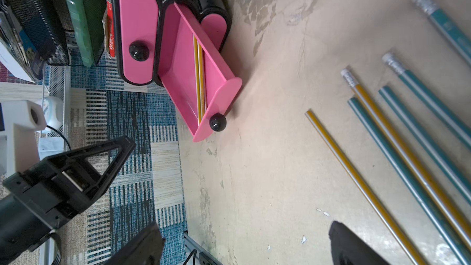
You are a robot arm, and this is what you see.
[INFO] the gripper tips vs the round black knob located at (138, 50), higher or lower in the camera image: lower
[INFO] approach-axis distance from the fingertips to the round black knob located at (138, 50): 0.265 meters
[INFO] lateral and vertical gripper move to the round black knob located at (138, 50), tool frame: 0.184 meters to the left and 0.072 meters up
